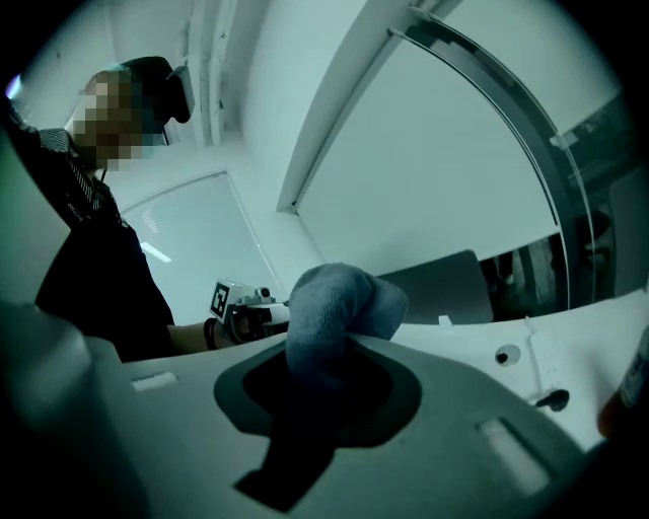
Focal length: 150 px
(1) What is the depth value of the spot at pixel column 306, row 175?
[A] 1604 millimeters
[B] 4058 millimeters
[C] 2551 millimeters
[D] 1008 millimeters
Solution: D
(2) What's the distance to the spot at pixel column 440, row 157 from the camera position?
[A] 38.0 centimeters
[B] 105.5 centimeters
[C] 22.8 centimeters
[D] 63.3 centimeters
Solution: A
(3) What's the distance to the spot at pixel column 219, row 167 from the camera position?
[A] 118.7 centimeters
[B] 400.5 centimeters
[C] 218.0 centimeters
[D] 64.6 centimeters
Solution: A
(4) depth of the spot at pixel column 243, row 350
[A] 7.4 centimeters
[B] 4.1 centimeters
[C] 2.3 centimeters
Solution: A
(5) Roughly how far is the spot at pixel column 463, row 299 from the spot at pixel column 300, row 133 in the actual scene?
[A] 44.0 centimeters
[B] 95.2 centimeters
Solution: B
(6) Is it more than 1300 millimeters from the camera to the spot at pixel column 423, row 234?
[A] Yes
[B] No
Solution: B
